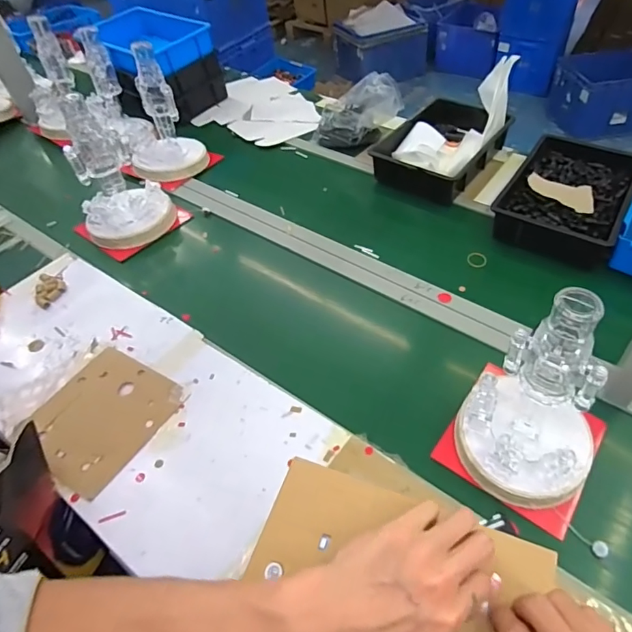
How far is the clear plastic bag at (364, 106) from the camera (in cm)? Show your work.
Edge pixels: (318, 144), (397, 82)
Physical size: about 29.8 cm
Apparent size = sqrt((397 - 318)^2 + (144 - 82)^2) = 100 px
Focal length: about 460 px
Distance from the camera = focal length * physical size / apparent size = 460 * 29.8 / 100 = 137.1 cm
